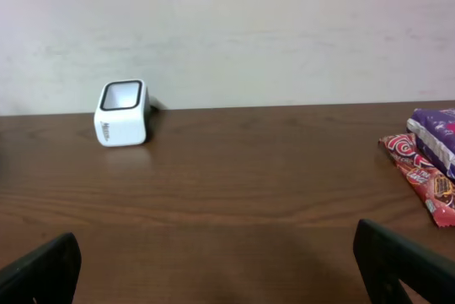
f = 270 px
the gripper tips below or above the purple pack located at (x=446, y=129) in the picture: below
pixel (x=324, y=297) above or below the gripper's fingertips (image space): below
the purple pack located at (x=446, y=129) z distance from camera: 0.353 m
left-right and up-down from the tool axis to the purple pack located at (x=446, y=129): 0.308 m to the right and 0.051 m down
